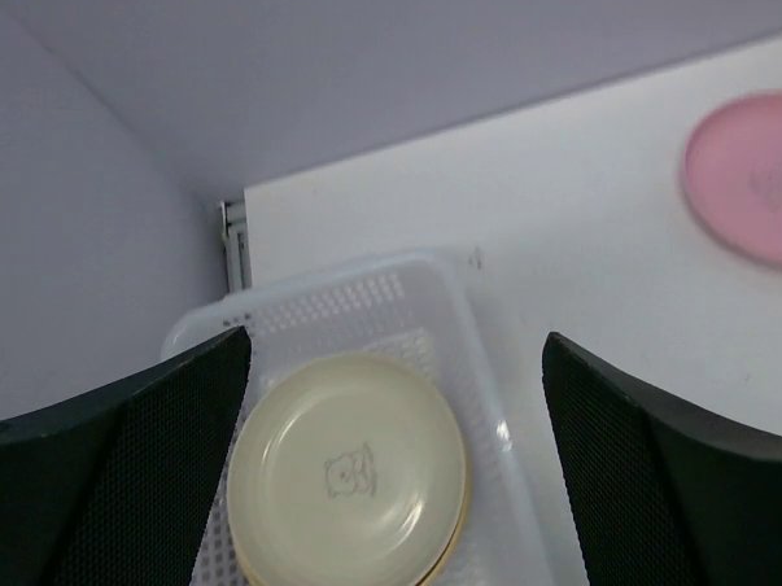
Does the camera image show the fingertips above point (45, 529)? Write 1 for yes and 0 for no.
1
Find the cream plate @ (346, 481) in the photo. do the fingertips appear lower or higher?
higher
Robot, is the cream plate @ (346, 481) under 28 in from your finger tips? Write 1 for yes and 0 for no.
1
